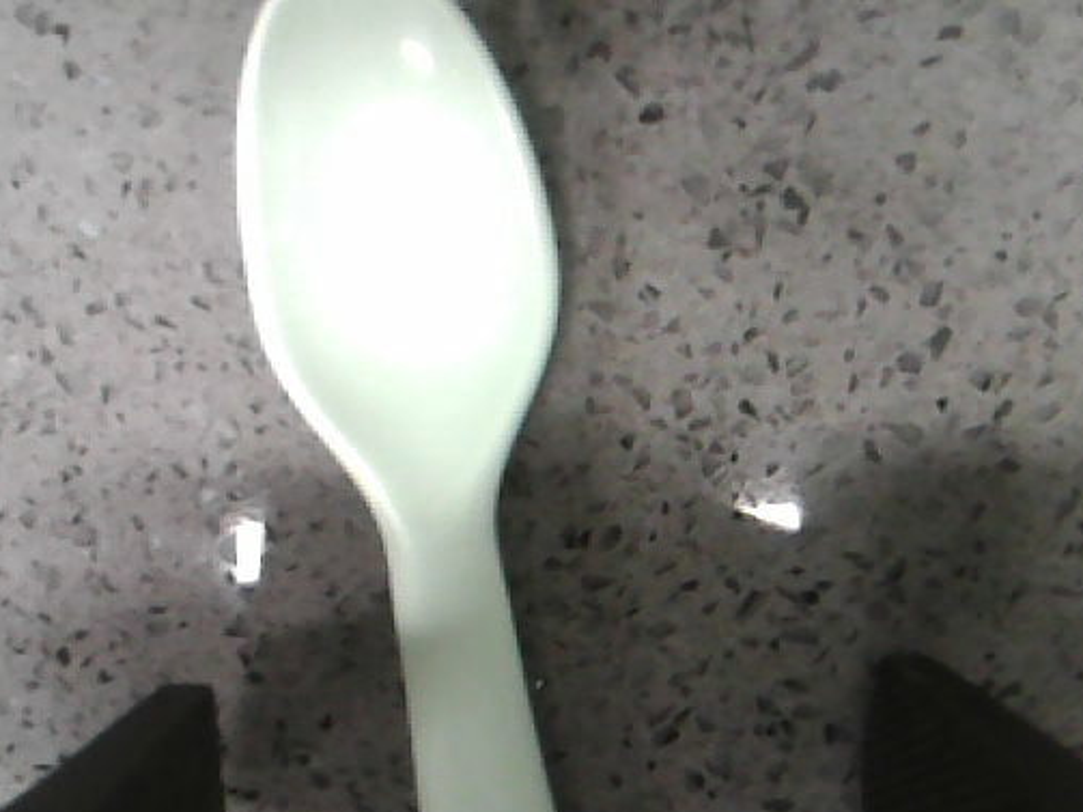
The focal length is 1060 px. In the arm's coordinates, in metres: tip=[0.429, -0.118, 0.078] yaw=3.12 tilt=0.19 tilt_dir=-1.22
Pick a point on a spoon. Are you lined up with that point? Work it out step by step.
Spoon: pixel (395, 216)
Where the gripper would land: (543, 736)
Offset right in the image ≈ -0.015 m
Offset up in the image ≈ 0.058 m
Image right, in the arm's axes = (cos(yaw), sin(yaw)) = (cos(3.12), sin(3.12)) = (-1.000, 0.022)
Image up, in the arm's axes = (-sin(yaw), cos(yaw)) = (-0.022, -1.000)
Move = offset right × image right + offset up × image up = -0.015 × (-1.000, 0.022) + 0.058 × (-0.022, -1.000) = (0.014, -0.058) m
New position = tip + move = (0.429, -0.118) + (0.014, -0.058) = (0.443, -0.176) m
Length of the move = √(0.014² + (-0.058)²) = 0.060 m
Lined up (within 0.02 m)? 0.060 ≥ 0.02, so no
